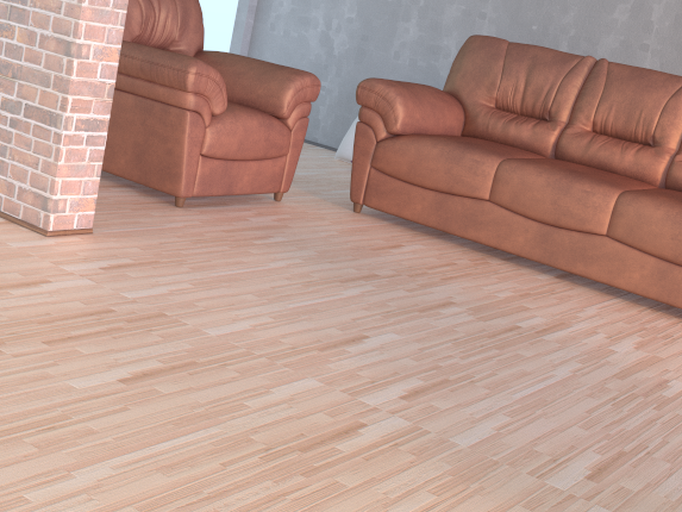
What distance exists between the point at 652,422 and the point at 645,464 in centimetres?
36

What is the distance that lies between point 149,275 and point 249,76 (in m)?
1.82

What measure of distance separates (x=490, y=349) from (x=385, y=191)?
181 cm

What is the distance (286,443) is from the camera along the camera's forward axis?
2.31 meters

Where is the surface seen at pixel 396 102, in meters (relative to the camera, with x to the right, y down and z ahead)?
(0.26, -0.72, 4.96)

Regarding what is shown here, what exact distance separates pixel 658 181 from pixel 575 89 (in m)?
0.65

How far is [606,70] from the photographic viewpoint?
5.21 m

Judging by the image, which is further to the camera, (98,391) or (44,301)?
(44,301)

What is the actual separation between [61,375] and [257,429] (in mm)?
472

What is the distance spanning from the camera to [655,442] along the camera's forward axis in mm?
2818

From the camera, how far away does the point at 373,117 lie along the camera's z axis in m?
5.03

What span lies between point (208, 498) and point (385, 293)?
184 centimetres

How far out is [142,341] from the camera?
2746 millimetres

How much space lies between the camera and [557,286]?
4.47 metres

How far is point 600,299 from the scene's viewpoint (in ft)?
14.4

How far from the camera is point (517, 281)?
4.40 m

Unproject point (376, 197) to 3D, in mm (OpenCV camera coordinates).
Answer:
(171, -282, 5055)

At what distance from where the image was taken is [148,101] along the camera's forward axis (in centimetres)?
437

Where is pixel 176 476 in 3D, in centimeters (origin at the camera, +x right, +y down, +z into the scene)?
(-32, 43, 204)

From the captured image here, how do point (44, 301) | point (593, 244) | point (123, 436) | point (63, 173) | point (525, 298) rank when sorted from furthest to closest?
1. point (593, 244)
2. point (525, 298)
3. point (63, 173)
4. point (44, 301)
5. point (123, 436)

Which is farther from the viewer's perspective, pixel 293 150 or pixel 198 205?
pixel 293 150

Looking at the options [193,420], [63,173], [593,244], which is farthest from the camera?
[593,244]

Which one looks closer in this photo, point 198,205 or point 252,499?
point 252,499
